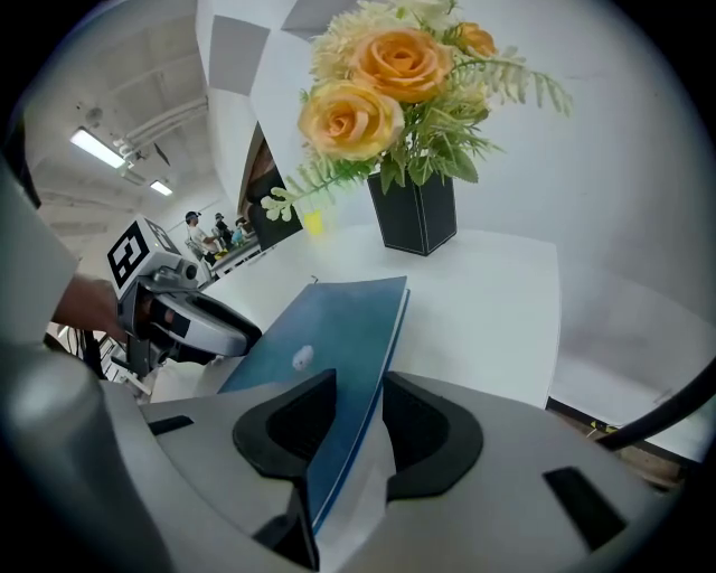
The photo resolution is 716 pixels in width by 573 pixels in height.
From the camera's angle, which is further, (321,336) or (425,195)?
(425,195)

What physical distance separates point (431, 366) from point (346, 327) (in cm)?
7.9

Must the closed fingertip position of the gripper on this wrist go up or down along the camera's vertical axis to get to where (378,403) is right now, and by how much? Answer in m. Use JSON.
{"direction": "down", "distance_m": 0.025}

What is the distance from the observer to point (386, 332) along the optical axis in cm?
13.4

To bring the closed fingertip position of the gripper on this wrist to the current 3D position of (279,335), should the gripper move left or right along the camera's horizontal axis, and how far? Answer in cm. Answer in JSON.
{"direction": "left", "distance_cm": 8.0}

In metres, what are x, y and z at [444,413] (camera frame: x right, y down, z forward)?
(0.034, 0.049, 0.053)

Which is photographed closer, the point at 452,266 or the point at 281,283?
the point at 452,266

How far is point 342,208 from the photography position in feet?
1.585

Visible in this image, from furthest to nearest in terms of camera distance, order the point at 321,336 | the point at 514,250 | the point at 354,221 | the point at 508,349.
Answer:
the point at 354,221 → the point at 514,250 → the point at 321,336 → the point at 508,349

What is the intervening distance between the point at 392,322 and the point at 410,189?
153mm

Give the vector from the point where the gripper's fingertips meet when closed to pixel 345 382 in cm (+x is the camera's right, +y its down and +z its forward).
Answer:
(-0.4, 1.9, 1.4)

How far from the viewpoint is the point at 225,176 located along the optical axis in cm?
211.4

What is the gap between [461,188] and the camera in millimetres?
226

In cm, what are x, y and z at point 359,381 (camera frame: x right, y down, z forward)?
(0.0, 7.0, 11.9)

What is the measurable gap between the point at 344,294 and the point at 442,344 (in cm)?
11.1

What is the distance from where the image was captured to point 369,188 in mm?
226

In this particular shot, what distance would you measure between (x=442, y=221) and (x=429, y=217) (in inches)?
1.41

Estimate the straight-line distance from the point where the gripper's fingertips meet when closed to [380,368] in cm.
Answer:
2.9

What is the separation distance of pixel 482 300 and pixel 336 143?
165 millimetres

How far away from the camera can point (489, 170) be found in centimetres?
18.3

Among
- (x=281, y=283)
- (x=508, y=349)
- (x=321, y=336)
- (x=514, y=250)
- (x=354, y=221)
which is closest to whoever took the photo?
(x=508, y=349)

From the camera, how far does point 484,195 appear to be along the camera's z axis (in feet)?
0.683

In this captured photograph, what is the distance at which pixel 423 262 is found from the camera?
21.5 centimetres

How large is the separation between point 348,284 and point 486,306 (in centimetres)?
14.6

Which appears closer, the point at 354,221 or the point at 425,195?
the point at 425,195

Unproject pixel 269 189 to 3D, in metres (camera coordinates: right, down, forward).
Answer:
(-0.553, -0.610, 0.873)

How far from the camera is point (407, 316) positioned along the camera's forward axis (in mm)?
153
